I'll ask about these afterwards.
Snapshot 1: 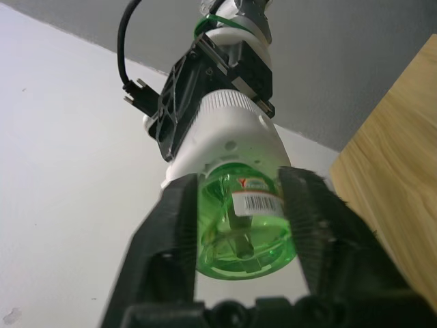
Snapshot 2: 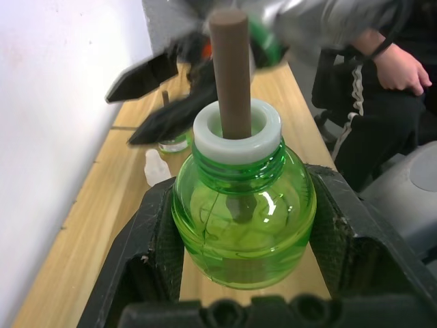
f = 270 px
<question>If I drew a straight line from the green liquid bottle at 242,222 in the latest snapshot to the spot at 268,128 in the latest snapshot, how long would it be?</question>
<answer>about 25 millimetres</answer>
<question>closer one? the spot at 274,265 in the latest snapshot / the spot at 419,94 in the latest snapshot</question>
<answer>the spot at 274,265 in the latest snapshot</answer>
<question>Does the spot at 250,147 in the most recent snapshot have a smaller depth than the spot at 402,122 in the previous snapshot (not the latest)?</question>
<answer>yes</answer>
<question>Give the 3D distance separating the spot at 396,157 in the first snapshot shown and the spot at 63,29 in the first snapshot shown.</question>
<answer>about 800 millimetres</answer>
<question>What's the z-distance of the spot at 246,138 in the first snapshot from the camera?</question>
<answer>about 115 millimetres</answer>
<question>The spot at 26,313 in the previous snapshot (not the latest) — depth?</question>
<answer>about 298 millimetres</answer>
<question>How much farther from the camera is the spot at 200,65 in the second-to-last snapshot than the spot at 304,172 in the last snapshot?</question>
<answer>80 millimetres</answer>
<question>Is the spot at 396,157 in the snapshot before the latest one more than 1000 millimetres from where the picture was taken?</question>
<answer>no</answer>
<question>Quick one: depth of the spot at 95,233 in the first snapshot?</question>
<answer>about 396 millimetres</answer>
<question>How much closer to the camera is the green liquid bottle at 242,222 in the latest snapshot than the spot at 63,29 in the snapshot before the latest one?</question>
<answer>607 millimetres</answer>
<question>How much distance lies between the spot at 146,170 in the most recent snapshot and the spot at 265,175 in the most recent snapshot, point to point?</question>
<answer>about 260 millimetres</answer>
